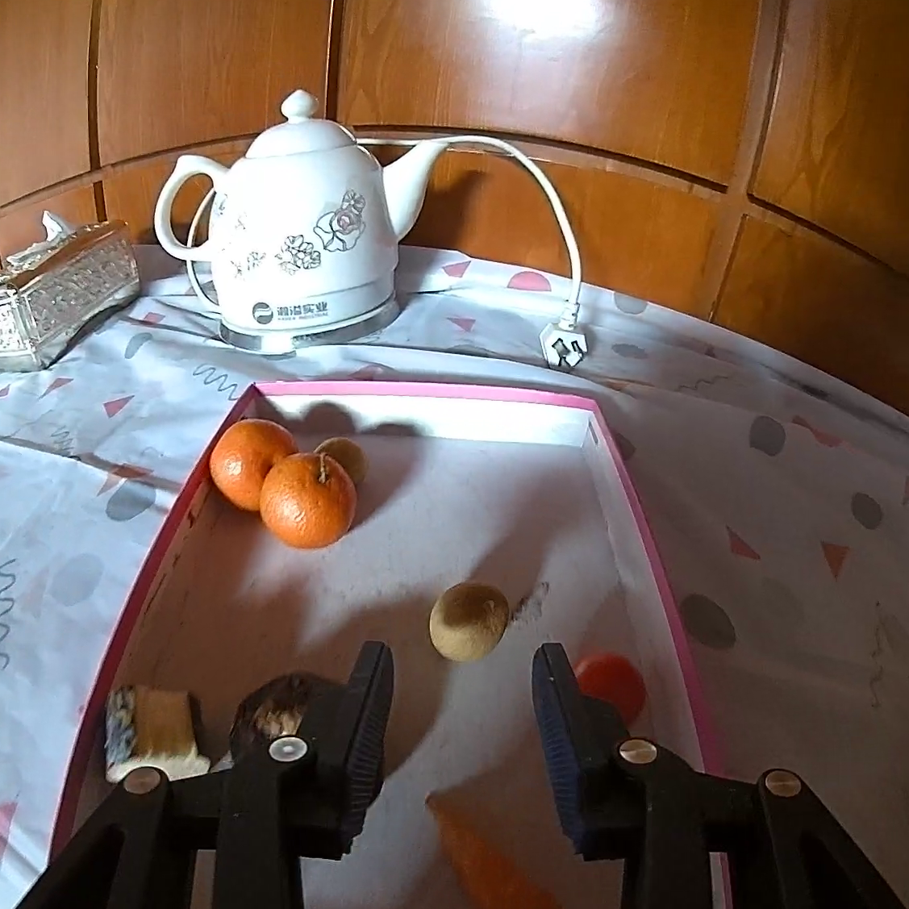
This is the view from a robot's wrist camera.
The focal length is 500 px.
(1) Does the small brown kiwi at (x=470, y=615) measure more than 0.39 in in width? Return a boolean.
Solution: true
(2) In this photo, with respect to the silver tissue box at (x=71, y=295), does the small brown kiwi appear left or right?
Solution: right
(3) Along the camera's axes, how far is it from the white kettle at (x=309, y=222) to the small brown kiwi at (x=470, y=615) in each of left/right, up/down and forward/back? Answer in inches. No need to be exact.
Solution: right: 4 in; down: 9 in; back: 5 in
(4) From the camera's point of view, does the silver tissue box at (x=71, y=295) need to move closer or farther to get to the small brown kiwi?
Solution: closer
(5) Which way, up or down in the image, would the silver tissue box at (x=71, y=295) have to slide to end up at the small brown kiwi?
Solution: down
